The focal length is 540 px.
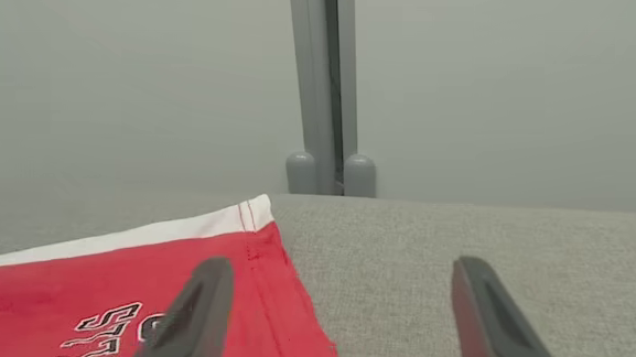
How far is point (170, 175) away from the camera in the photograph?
2.440 ft

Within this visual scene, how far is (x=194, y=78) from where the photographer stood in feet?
2.18

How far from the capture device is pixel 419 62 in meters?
0.60

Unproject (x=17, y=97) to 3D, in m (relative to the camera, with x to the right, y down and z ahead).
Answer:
(-0.395, -0.105, 0.732)

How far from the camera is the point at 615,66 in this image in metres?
0.56

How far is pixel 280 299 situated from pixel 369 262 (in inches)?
2.41

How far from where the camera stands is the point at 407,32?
587 mm

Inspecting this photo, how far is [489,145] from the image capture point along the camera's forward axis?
629 millimetres

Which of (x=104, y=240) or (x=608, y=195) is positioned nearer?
(x=104, y=240)

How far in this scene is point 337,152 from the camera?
0.69m

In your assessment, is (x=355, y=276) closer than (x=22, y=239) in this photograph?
Yes

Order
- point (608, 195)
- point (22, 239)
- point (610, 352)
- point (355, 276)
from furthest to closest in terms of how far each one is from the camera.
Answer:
point (608, 195) → point (22, 239) → point (355, 276) → point (610, 352)

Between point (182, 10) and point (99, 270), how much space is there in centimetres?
43.8

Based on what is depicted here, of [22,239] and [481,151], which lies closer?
[22,239]

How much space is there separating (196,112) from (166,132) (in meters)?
0.06

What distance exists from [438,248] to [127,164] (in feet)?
1.86

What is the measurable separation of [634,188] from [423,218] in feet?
1.38

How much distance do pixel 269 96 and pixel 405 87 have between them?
16.1 centimetres

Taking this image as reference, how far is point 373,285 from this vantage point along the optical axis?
25.7cm

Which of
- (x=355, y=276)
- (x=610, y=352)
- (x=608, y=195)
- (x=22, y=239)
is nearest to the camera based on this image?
(x=610, y=352)

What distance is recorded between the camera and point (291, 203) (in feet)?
1.15

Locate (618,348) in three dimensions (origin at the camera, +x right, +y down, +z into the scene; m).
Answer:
(0.122, 0.069, 0.211)

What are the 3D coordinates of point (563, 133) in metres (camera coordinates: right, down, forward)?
(0.273, -0.049, 0.601)
